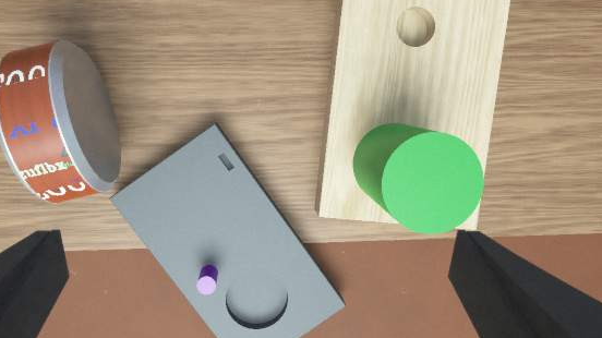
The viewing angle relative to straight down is 11°.
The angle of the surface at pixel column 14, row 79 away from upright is 55°.
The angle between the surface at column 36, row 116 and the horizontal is 6°.
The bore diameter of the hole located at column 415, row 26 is 1 inch.
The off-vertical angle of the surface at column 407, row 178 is 90°.
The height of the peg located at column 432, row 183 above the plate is 3 inches.
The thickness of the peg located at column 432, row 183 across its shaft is 2 inches.
